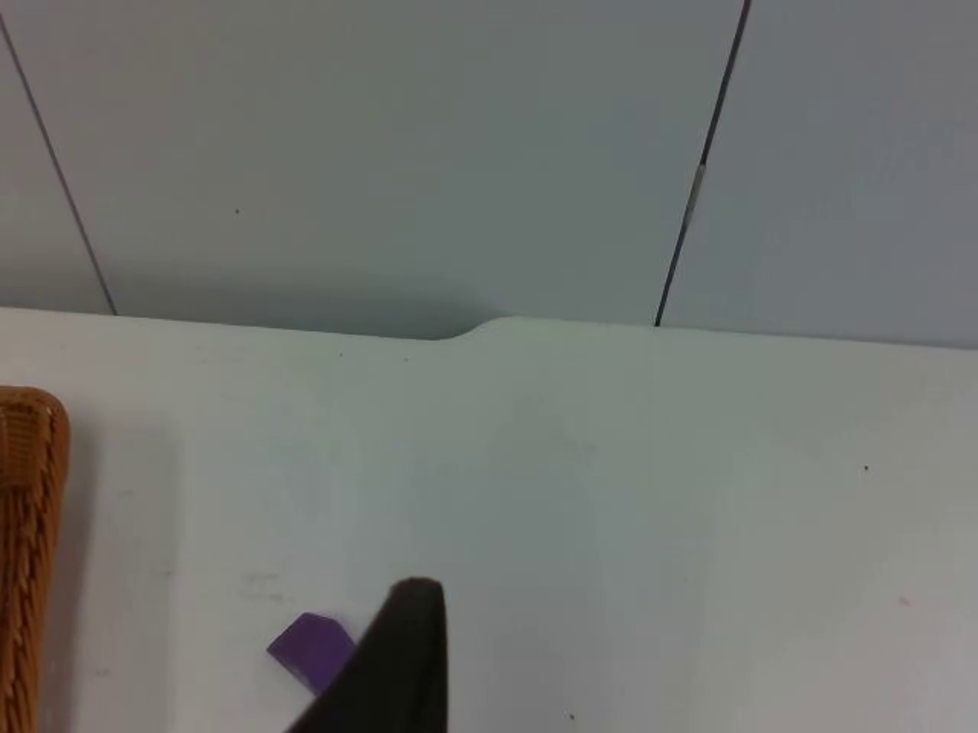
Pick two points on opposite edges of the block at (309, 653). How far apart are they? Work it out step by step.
Physical size ≈ 3.5 cm
Endpoints: (292, 673), (338, 621)
Size in the image = √((338 - 292)² + (673 - 621)²) = 69 px
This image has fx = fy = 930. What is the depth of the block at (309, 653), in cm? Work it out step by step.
Depth = focal length × physical size / size in the image = 930 × 3.5 / 69 = 47.2 cm
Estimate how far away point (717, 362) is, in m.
0.664
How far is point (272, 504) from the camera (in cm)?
57.3
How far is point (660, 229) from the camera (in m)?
0.605
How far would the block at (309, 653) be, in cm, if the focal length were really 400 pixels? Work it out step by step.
Depth = focal length × physical size / size in the image = 400 × 3.5 / 69 = 20.3 cm
